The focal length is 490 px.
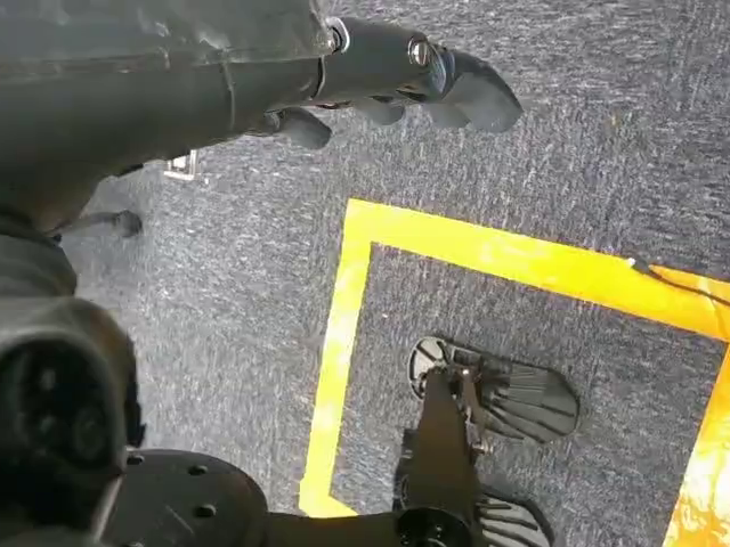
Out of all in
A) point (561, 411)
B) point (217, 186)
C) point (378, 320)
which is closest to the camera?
point (561, 411)

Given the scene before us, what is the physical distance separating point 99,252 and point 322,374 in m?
0.735

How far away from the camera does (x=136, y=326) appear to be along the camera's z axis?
1169mm

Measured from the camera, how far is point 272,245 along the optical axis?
878mm

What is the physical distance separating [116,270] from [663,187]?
3.759 ft

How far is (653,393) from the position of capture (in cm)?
51.7

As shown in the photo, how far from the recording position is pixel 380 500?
0.774m

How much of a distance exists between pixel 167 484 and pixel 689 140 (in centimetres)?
55.3

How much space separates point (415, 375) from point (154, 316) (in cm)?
69.0

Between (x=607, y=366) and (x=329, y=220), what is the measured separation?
0.460 m

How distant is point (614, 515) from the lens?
21.56 inches

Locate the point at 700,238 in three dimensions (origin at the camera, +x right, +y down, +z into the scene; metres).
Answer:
(0.350, -0.036, 0.483)

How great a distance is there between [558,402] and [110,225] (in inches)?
39.97

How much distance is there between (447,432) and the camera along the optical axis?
431 mm

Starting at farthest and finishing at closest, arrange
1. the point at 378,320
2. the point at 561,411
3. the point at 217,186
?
1. the point at 217,186
2. the point at 378,320
3. the point at 561,411

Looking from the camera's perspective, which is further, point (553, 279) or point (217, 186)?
point (217, 186)

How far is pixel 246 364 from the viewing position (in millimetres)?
947

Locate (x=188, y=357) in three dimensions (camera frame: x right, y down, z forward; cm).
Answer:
(-37.1, 17.8, 105.9)

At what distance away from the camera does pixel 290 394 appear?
0.880 meters

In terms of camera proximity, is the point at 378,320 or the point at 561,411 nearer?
the point at 561,411

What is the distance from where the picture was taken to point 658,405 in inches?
20.22

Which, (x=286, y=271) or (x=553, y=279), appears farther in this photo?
(x=286, y=271)

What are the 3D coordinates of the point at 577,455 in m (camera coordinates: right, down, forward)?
(0.257, 0.220, 0.569)
